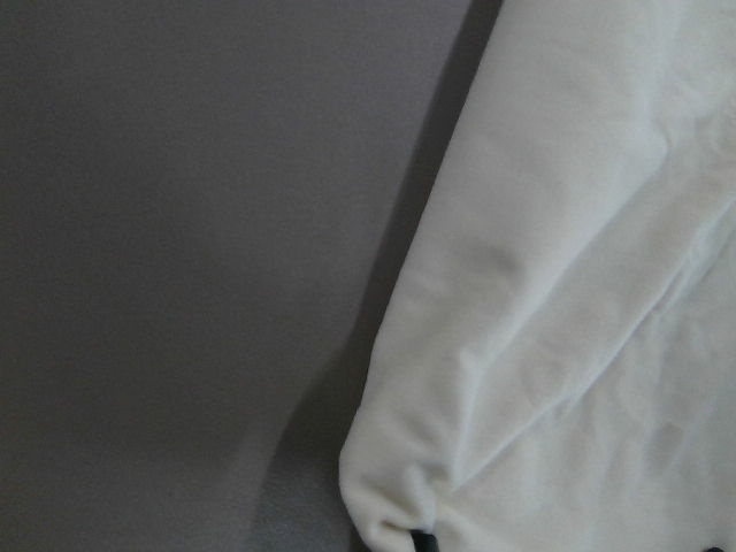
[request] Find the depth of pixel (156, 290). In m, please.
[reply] 0.138 metres
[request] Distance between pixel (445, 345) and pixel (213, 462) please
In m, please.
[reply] 0.071 metres
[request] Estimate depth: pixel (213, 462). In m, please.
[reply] 0.147 metres
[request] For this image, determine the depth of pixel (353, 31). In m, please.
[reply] 0.151 metres
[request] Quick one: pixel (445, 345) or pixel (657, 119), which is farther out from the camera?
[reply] Pixel (657, 119)
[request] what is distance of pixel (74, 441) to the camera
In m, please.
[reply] 0.134 metres
